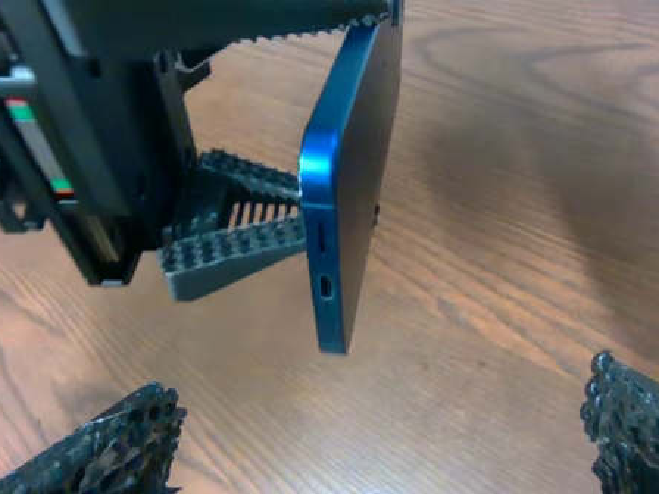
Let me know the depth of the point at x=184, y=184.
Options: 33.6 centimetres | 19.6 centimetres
19.6 centimetres
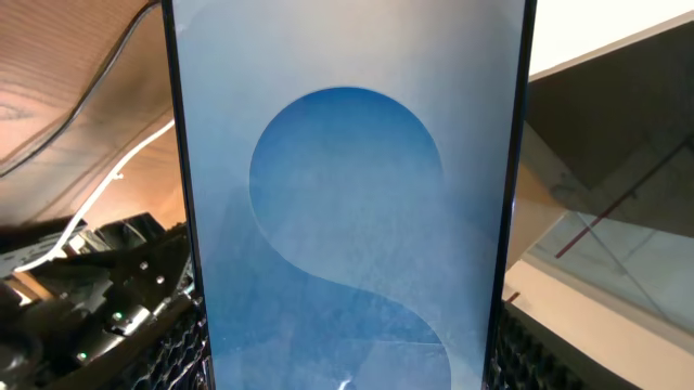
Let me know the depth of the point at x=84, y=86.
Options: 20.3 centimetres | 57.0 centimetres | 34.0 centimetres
34.0 centimetres
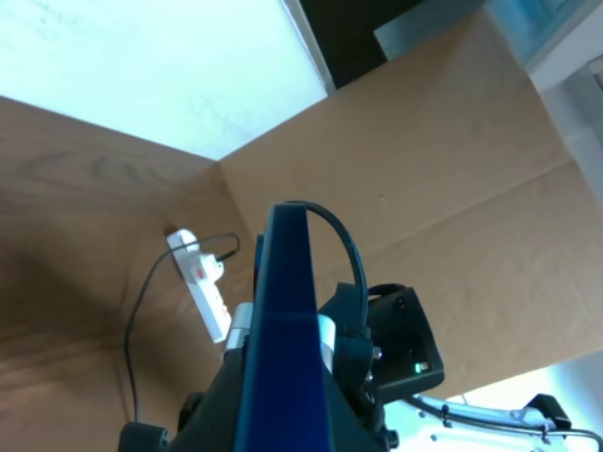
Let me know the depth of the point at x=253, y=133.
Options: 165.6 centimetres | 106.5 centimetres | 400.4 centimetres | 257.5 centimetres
106.5 centimetres
